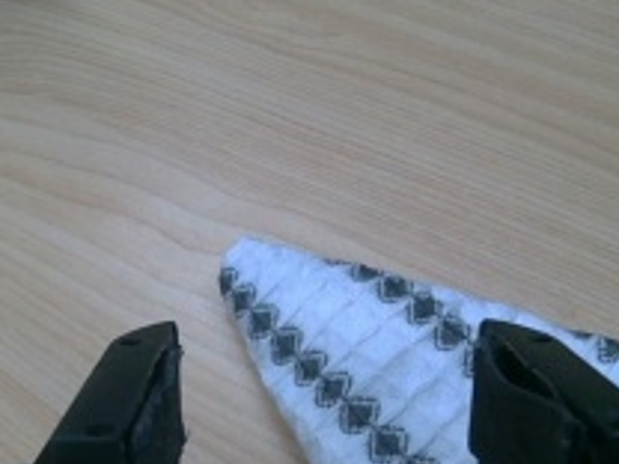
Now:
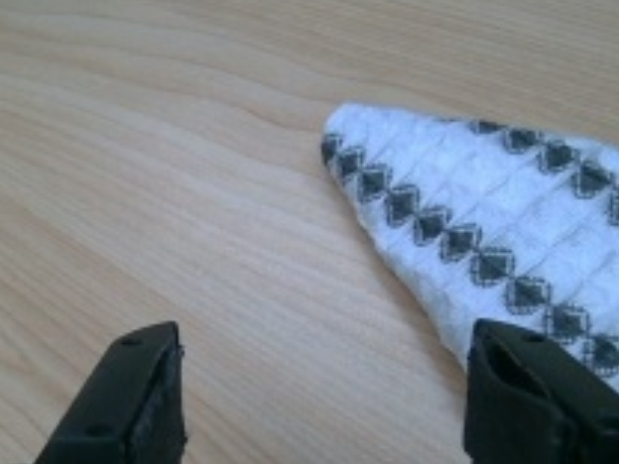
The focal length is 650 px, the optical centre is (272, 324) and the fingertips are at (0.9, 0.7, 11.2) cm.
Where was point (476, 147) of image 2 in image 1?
[354, 295]
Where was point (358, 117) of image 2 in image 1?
[252, 255]
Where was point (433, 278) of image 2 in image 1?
[307, 421]
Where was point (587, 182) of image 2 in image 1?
[447, 336]
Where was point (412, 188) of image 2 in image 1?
[295, 331]
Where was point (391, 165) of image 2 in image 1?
[278, 306]
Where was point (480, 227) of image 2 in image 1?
[351, 375]
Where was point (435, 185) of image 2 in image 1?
[315, 331]
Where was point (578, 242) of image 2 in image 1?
[435, 394]
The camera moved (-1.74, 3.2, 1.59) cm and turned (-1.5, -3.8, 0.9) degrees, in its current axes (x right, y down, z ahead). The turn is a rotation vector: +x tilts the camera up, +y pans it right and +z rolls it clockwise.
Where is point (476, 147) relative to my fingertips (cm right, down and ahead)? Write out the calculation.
In image 1: (354, 295)
Lens distortion: small
Corrected for the turn = (354, 295) rotated by (1.5, 3.8, -0.9) degrees = (398, 276)
Disparity in y = 276 - 147 = 129 px
Pixels from centre = 276 - 324 = -48 px
Depth = (focal length · move down - pixels from centre · move ahead) / disparity = (650 · 3.2 - (-48) · 1.59) / 129 = (2080 - (-76.32)) / 129 = 2156.32 / 129 = 16.7 cm
Right of the camera = (x - centre x) · depth / focal length = (476 - 272) · 16.7 / 650 = 5.2 cm
Down from the camera = (y - centre y) · depth / focal length = (147 - 324) · 16.7 / 650 = -4.5 cm
Offset = (right, down, depth) - fingertips = (5.2, -4.5, 16.7) - (0.9, 0.7, 11.2) = (4.3, -5.2, 5.5) cm
If I closed now, would that point be between the fingertips? no
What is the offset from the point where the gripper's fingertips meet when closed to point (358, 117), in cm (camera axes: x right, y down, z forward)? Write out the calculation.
In image 1: (252, 255)
Lens distortion: small
Corrected for the turn = (252, 255) rotated by (1.5, 3.8, -0.9) degrees = (294, 238)
Disparity in y = 238 - 117 = 121 px
Pixels from centre = 238 - 324 = -86 px
Depth = (focal length · move down - pixels from centre · move ahead) / disparity = (650 · 3.2 - (-86) · 1.59) / 121 = (2080 - (-136.74)) / 121 = 2216.74 / 121 = 18.3 cm
Right of the camera = (x - centre x) · depth / focal length = (358 - 272) · 18.3 / 650 = 2.4 cm
Down from the camera = (y - centre y) · depth / focal length = (117 - 324) · 18.3 / 650 = -5.8 cm
Offset = (right, down, depth) - fingertips = (2.4, -5.8, 18.3) - (0.9, 0.7, 11.2) = (1.5, -6.5, 7.1) cm
If I closed now, would that point be between the fingertips? no
